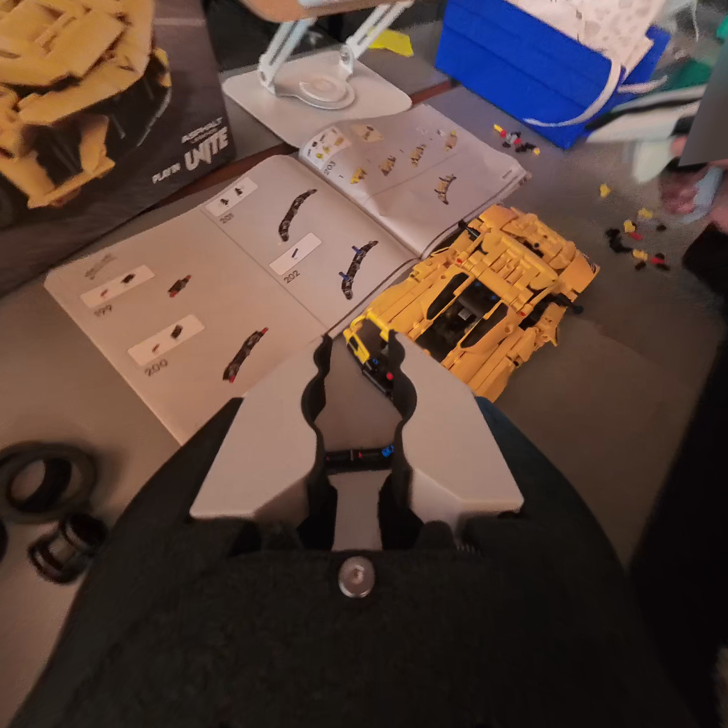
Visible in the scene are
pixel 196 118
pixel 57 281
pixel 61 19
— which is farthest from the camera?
pixel 196 118

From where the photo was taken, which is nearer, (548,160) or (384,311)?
(384,311)

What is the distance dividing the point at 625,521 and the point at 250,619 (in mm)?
311

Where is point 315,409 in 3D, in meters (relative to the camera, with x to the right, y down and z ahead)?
(-0.016, 0.015, 0.102)

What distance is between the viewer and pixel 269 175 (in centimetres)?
31.3

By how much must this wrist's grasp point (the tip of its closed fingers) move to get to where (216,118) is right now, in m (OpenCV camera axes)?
(-0.144, -0.224, 0.144)

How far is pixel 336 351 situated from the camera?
26.4 centimetres

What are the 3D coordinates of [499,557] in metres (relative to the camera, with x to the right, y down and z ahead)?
(0.025, 0.035, 0.056)

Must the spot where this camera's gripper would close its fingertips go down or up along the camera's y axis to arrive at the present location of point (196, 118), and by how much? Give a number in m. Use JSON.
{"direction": "up", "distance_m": 0.212}

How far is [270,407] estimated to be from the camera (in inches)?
3.53

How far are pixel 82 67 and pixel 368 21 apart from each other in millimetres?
361

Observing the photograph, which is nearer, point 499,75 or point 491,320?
point 491,320

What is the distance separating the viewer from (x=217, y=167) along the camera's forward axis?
33.1cm

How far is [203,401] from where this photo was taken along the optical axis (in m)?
0.22

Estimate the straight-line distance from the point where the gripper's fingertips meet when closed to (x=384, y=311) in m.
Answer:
0.09

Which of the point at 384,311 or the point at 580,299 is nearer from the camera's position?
the point at 384,311

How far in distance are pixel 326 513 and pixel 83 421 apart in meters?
0.18

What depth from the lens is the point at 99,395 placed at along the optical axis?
21.9 cm

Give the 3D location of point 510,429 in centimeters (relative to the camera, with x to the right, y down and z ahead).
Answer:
(4.0, 1.8, 8.3)

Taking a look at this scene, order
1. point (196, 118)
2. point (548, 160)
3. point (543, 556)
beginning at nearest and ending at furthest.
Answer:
point (543, 556) < point (196, 118) < point (548, 160)

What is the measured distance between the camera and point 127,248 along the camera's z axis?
266 millimetres

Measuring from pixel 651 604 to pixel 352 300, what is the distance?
12.11 inches

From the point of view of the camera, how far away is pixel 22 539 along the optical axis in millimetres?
180

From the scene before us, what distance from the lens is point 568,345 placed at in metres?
0.31

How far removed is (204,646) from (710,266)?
0.55 meters

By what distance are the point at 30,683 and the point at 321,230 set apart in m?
0.35

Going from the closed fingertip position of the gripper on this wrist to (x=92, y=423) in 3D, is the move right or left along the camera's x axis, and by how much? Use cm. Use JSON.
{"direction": "left", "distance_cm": 18.8}
